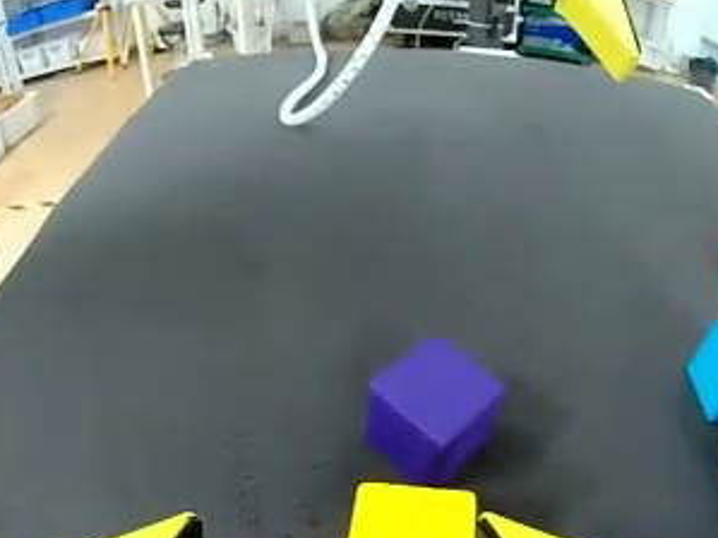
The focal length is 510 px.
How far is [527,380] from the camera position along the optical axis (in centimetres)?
18.1

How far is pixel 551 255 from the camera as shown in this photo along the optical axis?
24.4 cm

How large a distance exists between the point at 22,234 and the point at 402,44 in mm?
2832

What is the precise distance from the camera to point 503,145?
0.345 metres

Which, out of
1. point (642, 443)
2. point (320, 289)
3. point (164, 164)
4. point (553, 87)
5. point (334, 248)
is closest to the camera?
point (642, 443)

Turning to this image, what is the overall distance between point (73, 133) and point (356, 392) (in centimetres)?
289.2

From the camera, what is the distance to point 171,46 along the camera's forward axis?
3472 millimetres

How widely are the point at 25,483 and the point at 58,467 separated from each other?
0.016 m

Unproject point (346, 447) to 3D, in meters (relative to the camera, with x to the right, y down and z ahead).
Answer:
(-0.004, 0.058, 0.158)

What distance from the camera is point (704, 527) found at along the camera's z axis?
0.416 ft

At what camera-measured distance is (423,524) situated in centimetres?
10.7

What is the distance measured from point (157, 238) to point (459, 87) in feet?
1.027

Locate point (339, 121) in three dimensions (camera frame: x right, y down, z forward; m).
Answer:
(-0.014, -0.112, 0.372)

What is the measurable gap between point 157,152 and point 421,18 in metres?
3.474

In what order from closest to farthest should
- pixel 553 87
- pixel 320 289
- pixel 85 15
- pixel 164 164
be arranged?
pixel 320 289 < pixel 164 164 < pixel 553 87 < pixel 85 15

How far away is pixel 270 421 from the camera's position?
16.7 cm

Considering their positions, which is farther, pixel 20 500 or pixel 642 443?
pixel 642 443

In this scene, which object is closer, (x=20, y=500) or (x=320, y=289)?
(x=20, y=500)

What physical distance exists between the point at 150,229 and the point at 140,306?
6.4 centimetres

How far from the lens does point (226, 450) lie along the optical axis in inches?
6.17

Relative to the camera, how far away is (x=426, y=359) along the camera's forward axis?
0.150 metres

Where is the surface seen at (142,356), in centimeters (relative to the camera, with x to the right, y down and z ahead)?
(-8.7, 3.3, 19.0)

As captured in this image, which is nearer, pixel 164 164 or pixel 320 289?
pixel 320 289
